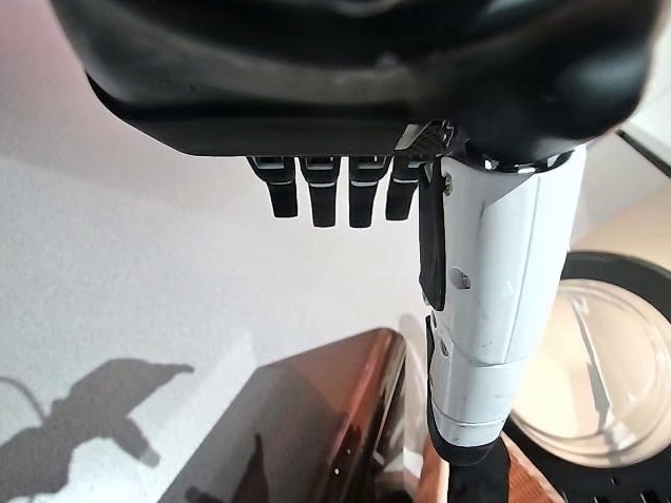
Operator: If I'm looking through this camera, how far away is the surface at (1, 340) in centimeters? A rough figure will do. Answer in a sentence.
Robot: In camera coordinates, the surface at (1, 340) has a depth of 47 centimeters.
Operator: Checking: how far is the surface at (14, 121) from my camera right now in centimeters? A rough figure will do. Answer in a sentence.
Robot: The distance between the lens and the surface at (14, 121) is 58 centimeters.
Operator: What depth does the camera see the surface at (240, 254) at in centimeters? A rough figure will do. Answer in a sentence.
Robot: Relative to the camera, the surface at (240, 254) sits at a depth of 76 centimeters.
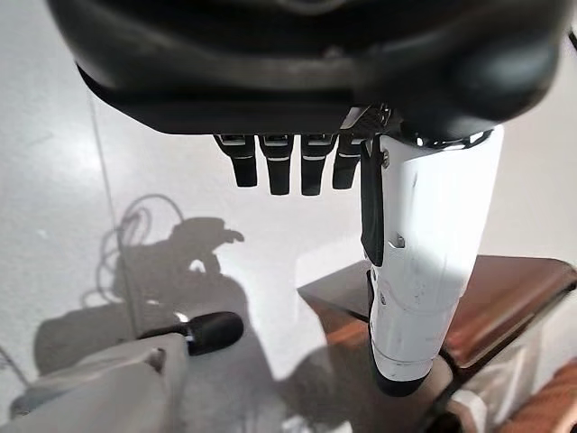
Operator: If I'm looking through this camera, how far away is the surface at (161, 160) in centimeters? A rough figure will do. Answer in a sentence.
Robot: In camera coordinates, the surface at (161, 160) has a depth of 58 centimeters.
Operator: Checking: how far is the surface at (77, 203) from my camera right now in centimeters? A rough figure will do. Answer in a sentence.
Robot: The distance between the lens and the surface at (77, 203) is 52 centimeters.
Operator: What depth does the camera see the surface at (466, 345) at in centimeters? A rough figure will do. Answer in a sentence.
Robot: Relative to the camera, the surface at (466, 345) sits at a depth of 30 centimeters.
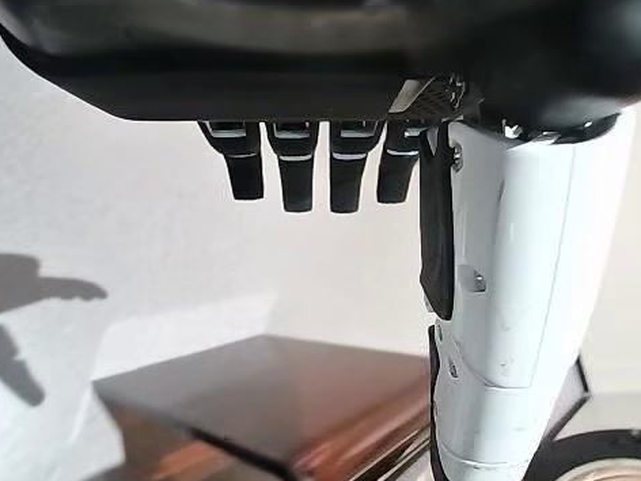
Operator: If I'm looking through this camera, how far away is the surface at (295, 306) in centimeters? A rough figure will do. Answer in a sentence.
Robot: In camera coordinates, the surface at (295, 306) has a depth of 74 centimeters.
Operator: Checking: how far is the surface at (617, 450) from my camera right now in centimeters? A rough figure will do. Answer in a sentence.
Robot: The distance between the lens and the surface at (617, 450) is 62 centimeters.
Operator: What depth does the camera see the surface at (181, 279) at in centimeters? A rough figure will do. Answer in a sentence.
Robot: Relative to the camera, the surface at (181, 279) sits at a depth of 60 centimeters.
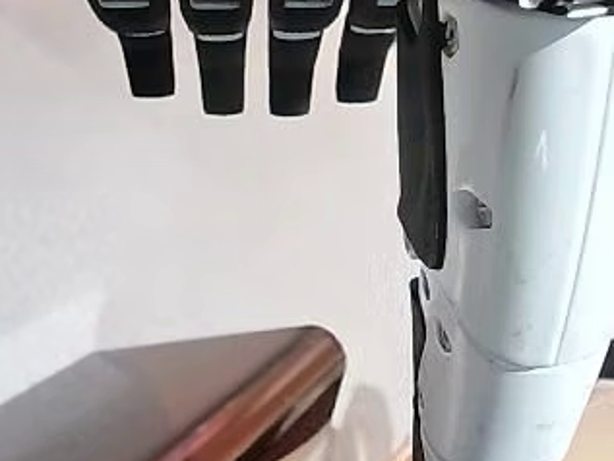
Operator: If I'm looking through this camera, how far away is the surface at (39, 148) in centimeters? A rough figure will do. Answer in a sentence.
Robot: In camera coordinates, the surface at (39, 148) has a depth of 74 centimeters.
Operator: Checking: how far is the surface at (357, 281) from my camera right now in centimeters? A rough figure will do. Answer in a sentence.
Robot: The distance between the lens and the surface at (357, 281) is 117 centimeters.
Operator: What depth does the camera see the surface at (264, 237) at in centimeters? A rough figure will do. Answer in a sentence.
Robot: Relative to the camera, the surface at (264, 237) sits at a depth of 101 centimeters.
